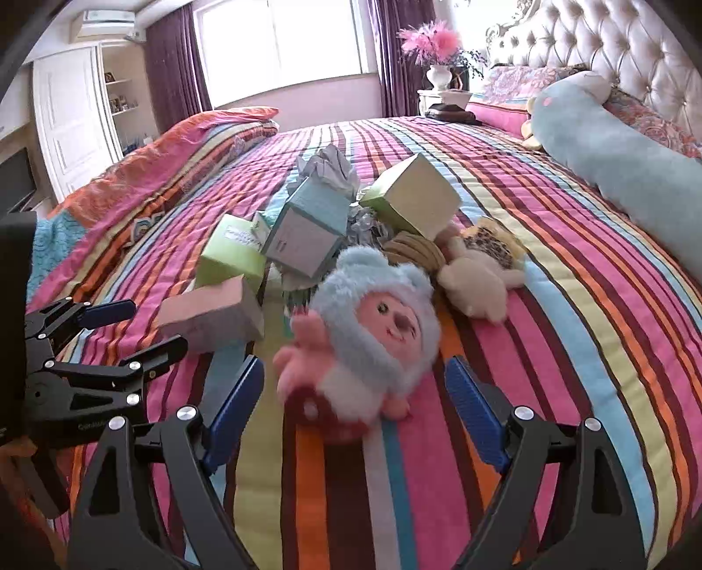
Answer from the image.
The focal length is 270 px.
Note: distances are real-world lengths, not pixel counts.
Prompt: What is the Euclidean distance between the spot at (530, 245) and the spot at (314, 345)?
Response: 0.238 m.

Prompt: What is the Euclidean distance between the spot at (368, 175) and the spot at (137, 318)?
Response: 0.411 m.

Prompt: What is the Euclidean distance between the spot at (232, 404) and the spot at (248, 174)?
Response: 0.649 m.

